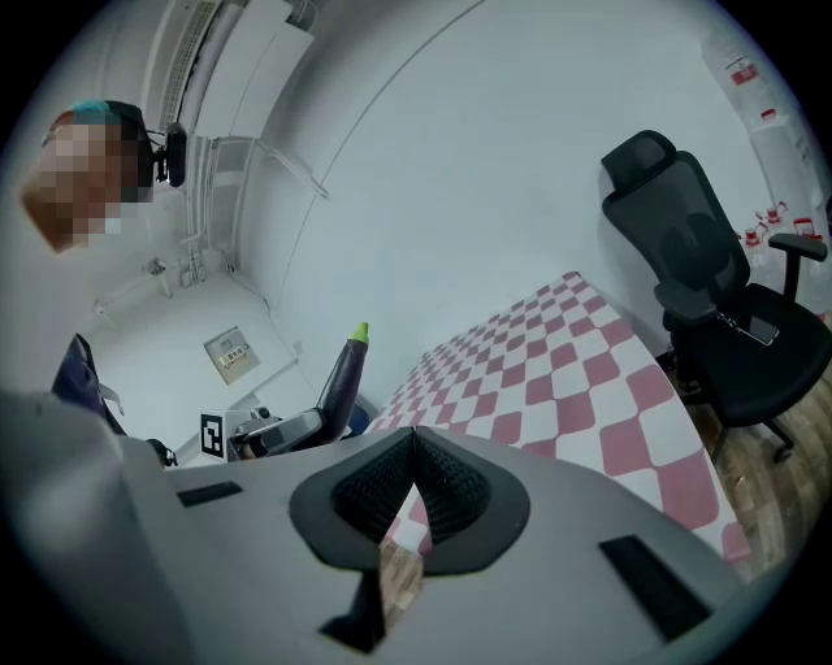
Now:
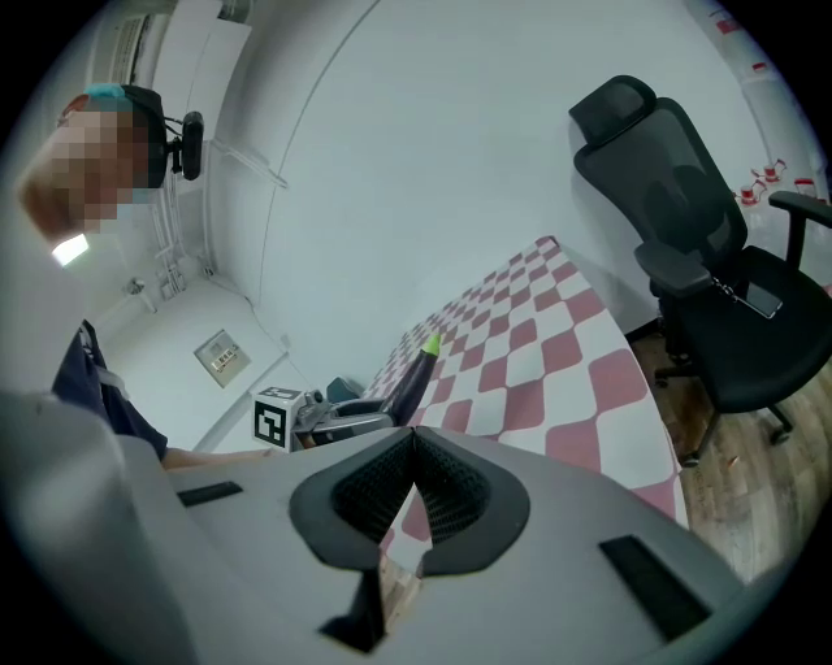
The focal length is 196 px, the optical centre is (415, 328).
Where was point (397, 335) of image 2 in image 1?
[417, 355]
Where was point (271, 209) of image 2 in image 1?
[307, 217]
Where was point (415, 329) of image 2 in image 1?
[437, 349]
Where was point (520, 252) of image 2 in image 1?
[547, 285]
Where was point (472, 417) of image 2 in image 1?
[523, 428]
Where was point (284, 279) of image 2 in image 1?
[308, 286]
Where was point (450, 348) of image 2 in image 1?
[485, 367]
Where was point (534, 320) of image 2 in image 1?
[572, 343]
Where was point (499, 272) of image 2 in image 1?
[527, 301]
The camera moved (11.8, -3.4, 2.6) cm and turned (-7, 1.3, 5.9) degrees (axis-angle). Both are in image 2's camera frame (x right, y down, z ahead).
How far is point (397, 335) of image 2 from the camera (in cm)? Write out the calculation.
Same point in image 1: (417, 355)
Lens distortion: small
With the camera's turn undone = (417, 355) rotated by (7, -1.3, -5.9) degrees = (414, 331)
Parallax in x = 414 − 397 = 17 px
Pixels from centre = 414 − 415 = -1 px
Depth = (focal length × move right − pixels from centre × move ahead) / parallax = (196 × 11.8 − (-1) × 2.6) / 17 = (2312.8 − (-2.6)) / 17 = 2315.4 / 17 = 136.2 cm
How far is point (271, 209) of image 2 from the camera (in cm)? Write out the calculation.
Same point in image 1: (307, 217)
Lens distortion: too large to triangulate
Estimated depth ≈ 112.0 cm
